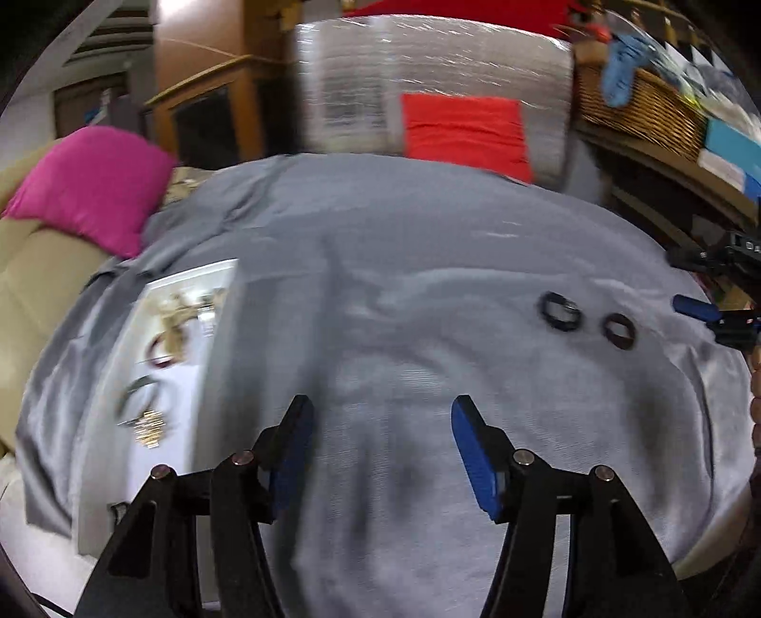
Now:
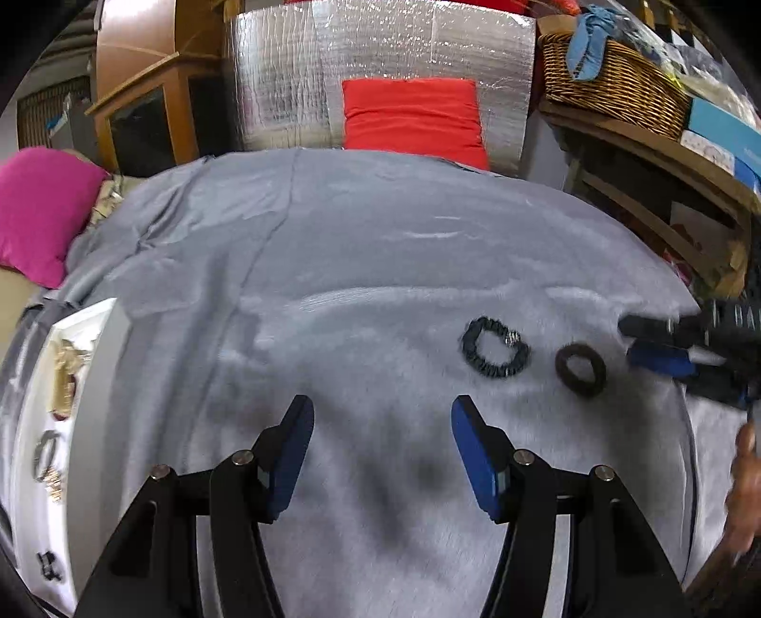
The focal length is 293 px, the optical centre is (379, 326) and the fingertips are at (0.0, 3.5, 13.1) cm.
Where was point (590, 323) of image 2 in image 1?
[624, 303]
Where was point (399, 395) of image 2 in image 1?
[499, 340]
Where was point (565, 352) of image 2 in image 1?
[607, 318]
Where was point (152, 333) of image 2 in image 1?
[272, 294]
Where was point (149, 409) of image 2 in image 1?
[286, 351]
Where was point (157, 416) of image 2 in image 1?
[295, 356]
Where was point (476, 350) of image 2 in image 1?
[547, 312]
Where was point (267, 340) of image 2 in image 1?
[388, 302]
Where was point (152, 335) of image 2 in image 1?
[273, 295]
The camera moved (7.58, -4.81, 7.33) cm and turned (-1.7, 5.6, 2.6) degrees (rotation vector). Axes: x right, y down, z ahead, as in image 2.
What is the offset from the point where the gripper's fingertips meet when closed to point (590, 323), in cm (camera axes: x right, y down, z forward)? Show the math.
Match in image 1: (624, 303)
Lens distortion: too large to triangulate
Depth ≈ 23.5 cm
Right of the camera ≈ 20.9 cm
Down from the camera ≈ -0.2 cm
Offset = (right, down, depth) − fingertips = (20.9, -0.2, 23.5) − (0.0, 3.5, 13.1) = (20.9, -3.7, 10.4) cm
Between the fingers? no
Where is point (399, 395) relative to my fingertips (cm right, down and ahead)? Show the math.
Match in image 1: (499, 340)
Lens distortion: too large to triangulate
Depth ≈ 19.3 cm
Right of the camera ≈ 1.3 cm
Down from the camera ≈ 4.7 cm
Offset = (right, down, depth) − fingertips = (1.3, 4.7, 19.3) − (0.0, 3.5, 13.1) = (1.3, 1.2, 6.2) cm
Between the fingers? no
